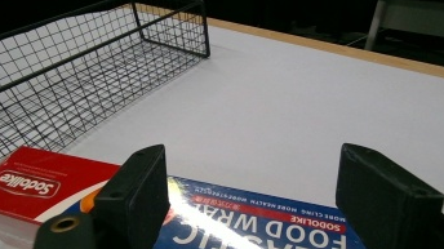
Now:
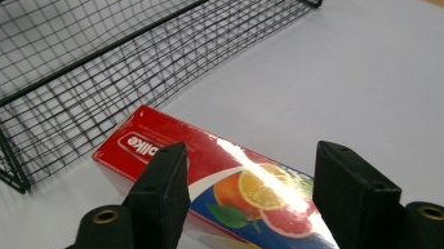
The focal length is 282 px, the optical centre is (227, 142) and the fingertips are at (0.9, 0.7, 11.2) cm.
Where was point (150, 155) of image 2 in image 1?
[21, 186]
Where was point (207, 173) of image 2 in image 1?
[75, 191]
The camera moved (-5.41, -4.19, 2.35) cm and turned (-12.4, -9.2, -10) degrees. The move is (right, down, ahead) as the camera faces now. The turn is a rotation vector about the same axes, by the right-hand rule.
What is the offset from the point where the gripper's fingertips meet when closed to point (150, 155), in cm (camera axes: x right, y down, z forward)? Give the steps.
In image 1: (21, 186)
Lens distortion: small
Without the rotation = (21, 186) rotated by (12.4, 9.2, 10) degrees = (84, 94)
Disparity in x = 84 - 150 = -66 px
Pixels from centre = 84 - 227 = -143 px
Depth = (focal length · move right - pixels from centre · move ahead) / disparity = (282 · (-5.41) - (-143) · 2.35) / (-66) = (-1525.62 - (-336.05)) / (-66) = -1189.57 / (-66) = 18.0 cm
Right of the camera = (x - centre x) · depth / focal length = (150 - 227) · 18.0 / 282 = -4.9 cm
Down from the camera = (y - centre y) · depth / focal length = (155 - 142) · 18.0 / 282 = 0.8 cm
Offset = (right, down, depth) - fingertips = (-4.9, 0.8, 18.0) - (0.9, 0.7, 11.2) = (-5.8, 0.1, 6.8) cm
If I closed now, would that point be between the fingertips? no
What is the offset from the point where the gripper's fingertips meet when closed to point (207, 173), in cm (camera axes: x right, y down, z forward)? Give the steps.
In image 1: (75, 191)
Lens distortion: small
Without the rotation = (75, 191) rotated by (12.4, 9.2, 10) degrees = (129, 107)
Disparity in x = 129 - 207 = -78 px
Pixels from centre = 129 - 227 = -98 px
Depth = (focal length · move right - pixels from centre · move ahead) / disparity = (282 · (-5.41) - (-98) · 2.35) / (-78) = (-1525.62 - (-230.3)) / (-78) = -1295.32 / (-78) = 16.6 cm
Right of the camera = (x - centre x) · depth / focal length = (207 - 227) · 16.6 / 282 = -1.2 cm
Down from the camera = (y - centre y) · depth / focal length = (173 - 142) · 16.6 / 282 = 1.8 cm
Offset = (right, down, depth) - fingertips = (-1.2, 1.8, 16.6) - (0.9, 0.7, 11.2) = (-2.1, 1.1, 5.4) cm
If I closed now, would that point be between the fingertips? no
